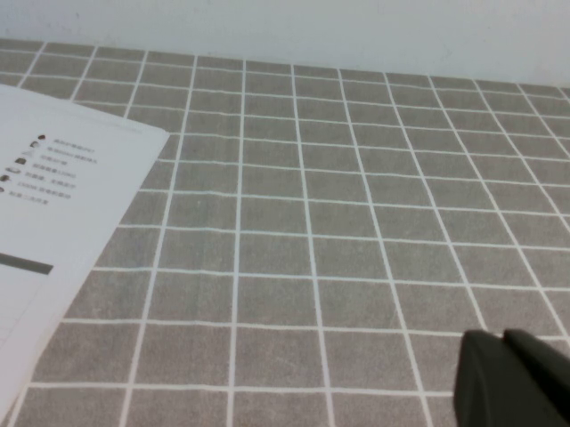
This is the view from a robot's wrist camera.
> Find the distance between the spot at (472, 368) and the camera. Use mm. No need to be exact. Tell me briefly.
From the viewpoint of this photo, the spot at (472, 368) is 107 millimetres away.
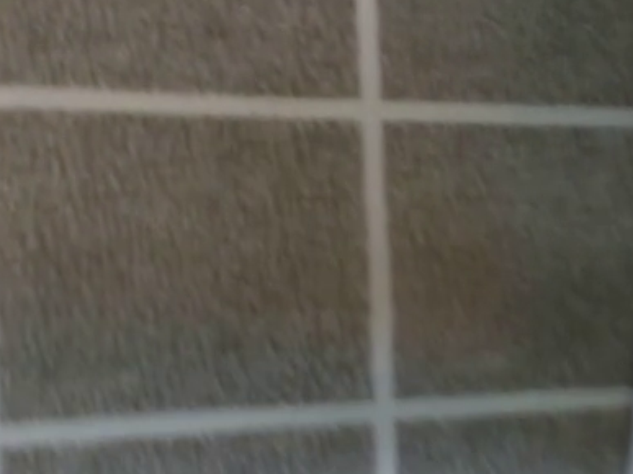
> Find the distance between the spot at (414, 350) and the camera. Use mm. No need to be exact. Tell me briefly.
From the viewpoint of this photo, the spot at (414, 350) is 162 millimetres away.
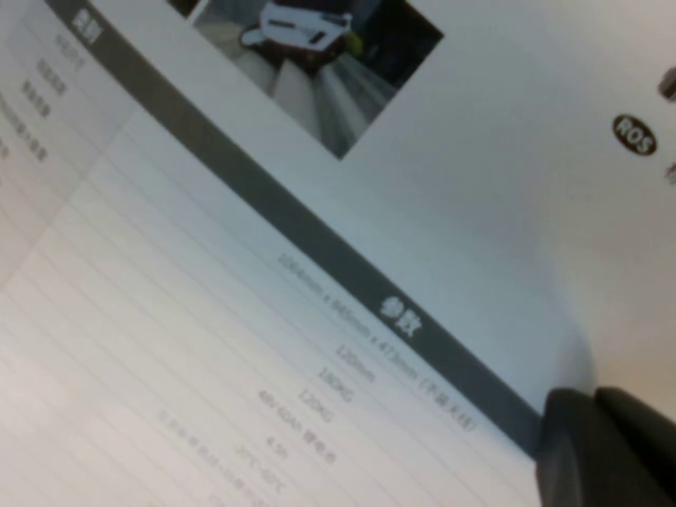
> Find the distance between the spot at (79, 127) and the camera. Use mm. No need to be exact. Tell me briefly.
From the viewpoint of this photo, the spot at (79, 127) is 139 millimetres away.
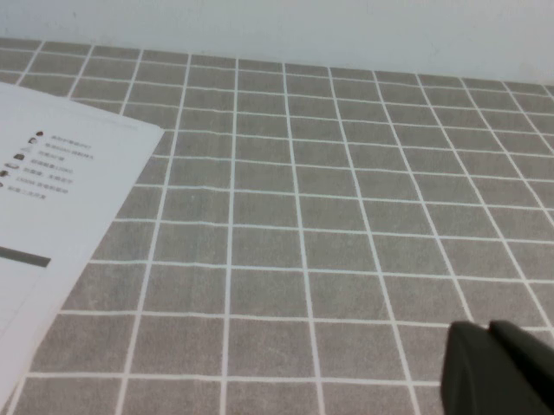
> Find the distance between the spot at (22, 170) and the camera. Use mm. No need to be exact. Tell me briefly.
From the viewpoint of this photo, the spot at (22, 170) is 369 millimetres away.
